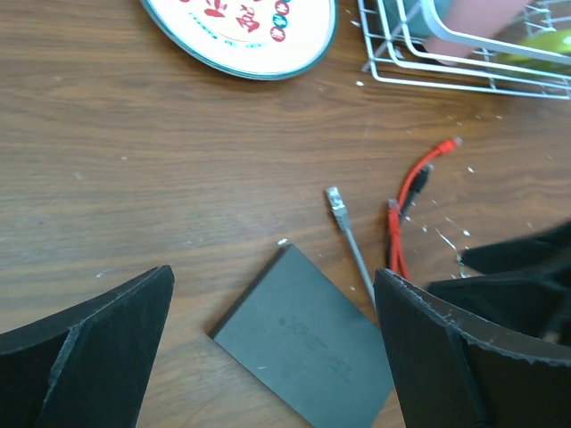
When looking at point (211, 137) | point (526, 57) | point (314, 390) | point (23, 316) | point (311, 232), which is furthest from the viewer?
point (526, 57)

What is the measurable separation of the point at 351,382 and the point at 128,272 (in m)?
0.21

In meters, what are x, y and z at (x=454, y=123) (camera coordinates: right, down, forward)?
(0.209, -0.119, 0.441)

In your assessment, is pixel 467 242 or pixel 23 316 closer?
pixel 23 316

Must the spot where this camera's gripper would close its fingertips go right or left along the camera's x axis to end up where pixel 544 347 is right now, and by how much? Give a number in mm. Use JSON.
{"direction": "right", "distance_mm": 58}

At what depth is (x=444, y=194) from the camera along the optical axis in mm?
412

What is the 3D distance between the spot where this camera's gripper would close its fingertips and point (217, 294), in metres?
0.15

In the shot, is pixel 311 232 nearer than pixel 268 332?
No

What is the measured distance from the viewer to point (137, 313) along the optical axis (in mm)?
114

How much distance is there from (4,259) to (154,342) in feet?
0.60

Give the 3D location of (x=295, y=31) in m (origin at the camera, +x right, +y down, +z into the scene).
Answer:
(0.005, -0.191, 0.357)

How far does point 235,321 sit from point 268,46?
0.851 feet

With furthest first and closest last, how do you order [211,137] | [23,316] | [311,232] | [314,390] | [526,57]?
[526,57] → [311,232] → [211,137] → [314,390] → [23,316]

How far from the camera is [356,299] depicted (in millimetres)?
341

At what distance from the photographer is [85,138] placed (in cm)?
26.8

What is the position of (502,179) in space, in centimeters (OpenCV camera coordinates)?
(28.3, -5.0, 46.1)

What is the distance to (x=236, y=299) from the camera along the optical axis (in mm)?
293

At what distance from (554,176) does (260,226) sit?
0.47 meters

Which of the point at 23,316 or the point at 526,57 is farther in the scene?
the point at 526,57

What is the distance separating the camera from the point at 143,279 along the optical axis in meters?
0.12

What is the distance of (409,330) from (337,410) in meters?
0.22

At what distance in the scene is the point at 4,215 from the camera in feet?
0.79

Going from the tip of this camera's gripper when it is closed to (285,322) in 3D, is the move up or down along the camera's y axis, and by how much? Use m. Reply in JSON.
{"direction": "down", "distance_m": 0.061}

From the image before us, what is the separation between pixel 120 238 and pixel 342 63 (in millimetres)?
289

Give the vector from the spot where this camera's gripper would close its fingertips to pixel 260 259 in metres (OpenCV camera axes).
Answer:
(-0.019, 0.013, 0.160)

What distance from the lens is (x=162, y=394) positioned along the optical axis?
0.854 feet

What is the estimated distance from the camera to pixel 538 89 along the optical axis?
516 mm
